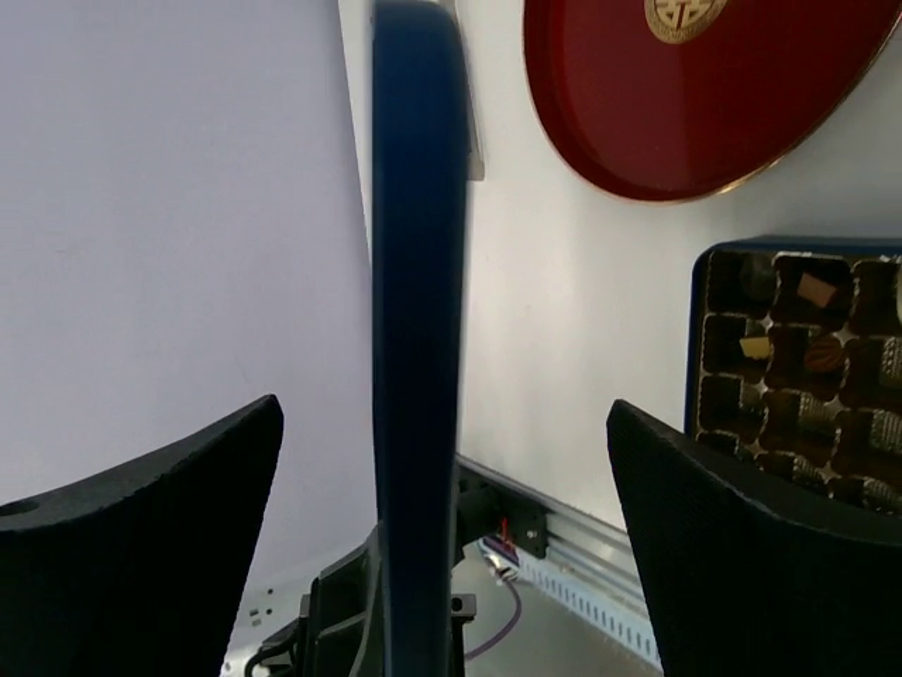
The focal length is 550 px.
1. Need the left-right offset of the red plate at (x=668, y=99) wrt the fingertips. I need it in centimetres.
For the red plate at (x=668, y=99): 16.4 centimetres to the right.
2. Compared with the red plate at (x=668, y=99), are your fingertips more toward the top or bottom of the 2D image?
The fingertips are closer to the bottom edge than the red plate at (x=668, y=99).
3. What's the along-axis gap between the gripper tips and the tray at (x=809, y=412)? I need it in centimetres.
The tray at (x=809, y=412) is 10.2 centimetres ahead.
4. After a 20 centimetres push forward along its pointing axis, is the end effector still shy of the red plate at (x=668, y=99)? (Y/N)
Y
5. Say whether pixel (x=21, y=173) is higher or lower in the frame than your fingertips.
In the frame, pixel (x=21, y=173) appears higher than the fingertips.
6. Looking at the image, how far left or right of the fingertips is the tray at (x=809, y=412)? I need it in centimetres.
22.5 centimetres to the right.
